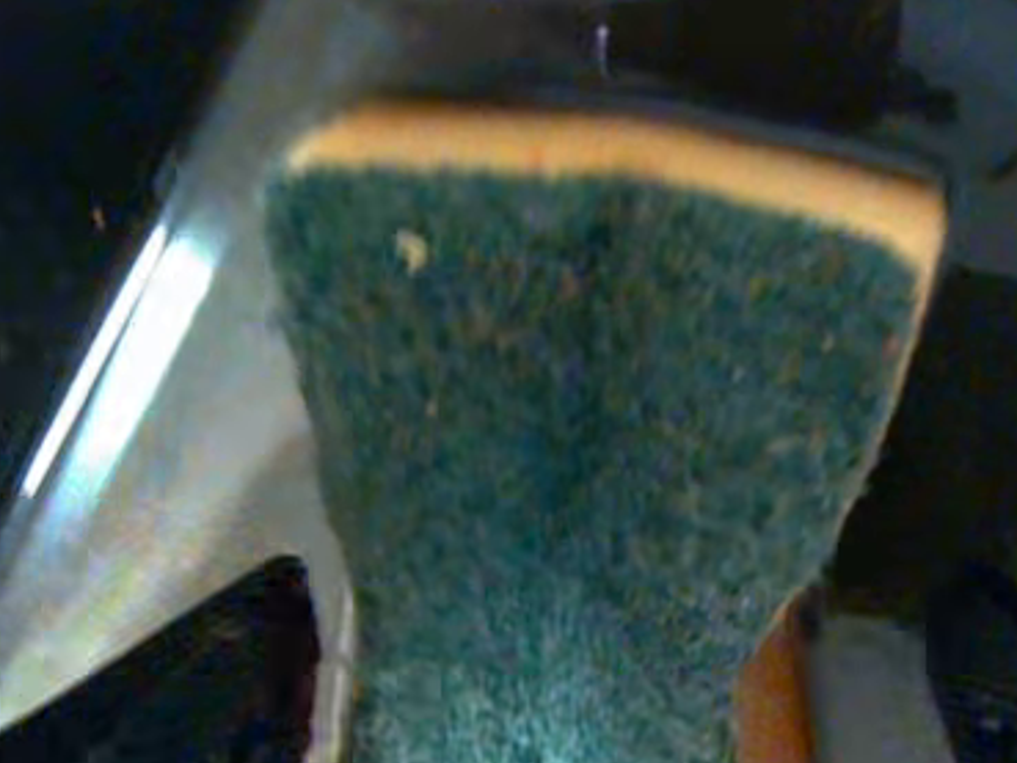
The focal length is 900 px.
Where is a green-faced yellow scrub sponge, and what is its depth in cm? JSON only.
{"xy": [593, 455], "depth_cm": 7.2}
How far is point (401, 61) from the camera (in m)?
0.095
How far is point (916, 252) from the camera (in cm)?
6.8
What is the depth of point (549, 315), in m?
0.070
